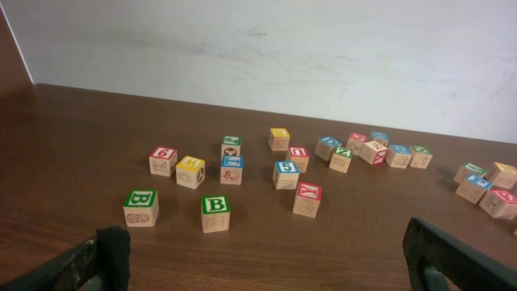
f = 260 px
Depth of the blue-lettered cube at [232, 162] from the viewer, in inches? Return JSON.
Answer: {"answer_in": 14.6}
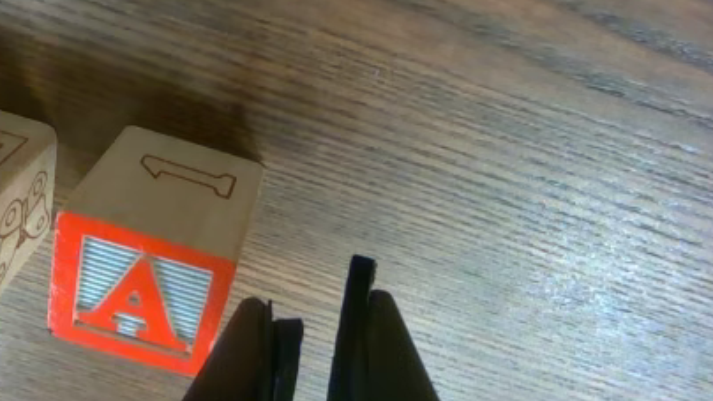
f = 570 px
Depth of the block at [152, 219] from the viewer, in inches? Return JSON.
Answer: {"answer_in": 3.7}
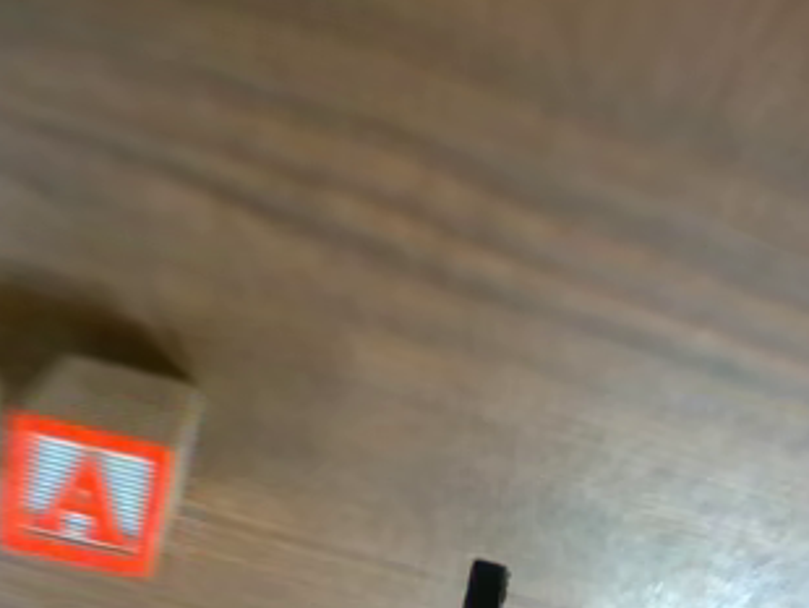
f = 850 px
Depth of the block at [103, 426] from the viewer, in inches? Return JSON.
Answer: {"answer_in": 6.2}
